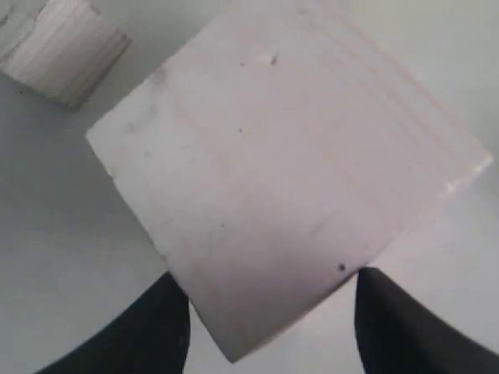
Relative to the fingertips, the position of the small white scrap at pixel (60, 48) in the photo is higher.
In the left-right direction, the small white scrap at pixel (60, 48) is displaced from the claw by 10 cm to the left.
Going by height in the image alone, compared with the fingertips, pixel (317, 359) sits lower.
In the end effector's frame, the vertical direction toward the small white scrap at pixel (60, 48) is up.
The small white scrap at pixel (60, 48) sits 21 cm from the camera.
